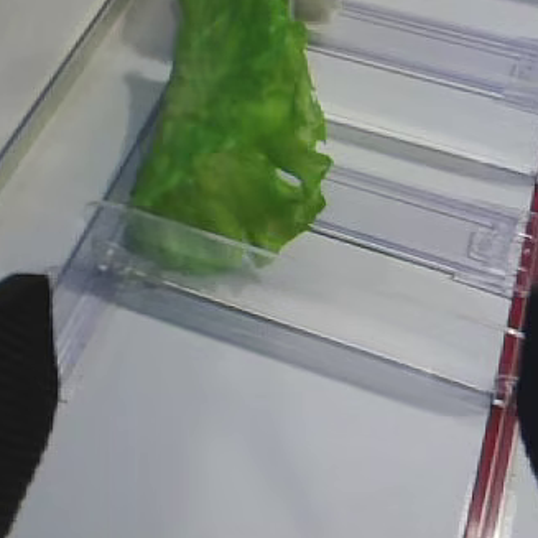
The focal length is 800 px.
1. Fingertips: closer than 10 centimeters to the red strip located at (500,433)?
nope
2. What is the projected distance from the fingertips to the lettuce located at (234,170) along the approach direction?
approximately 17.8 centimeters
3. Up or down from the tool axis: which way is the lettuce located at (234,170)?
down
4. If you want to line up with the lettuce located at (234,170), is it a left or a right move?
left
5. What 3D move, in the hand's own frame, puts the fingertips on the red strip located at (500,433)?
7.6 centimeters right, 13.8 centimeters down and 13.5 centimeters forward
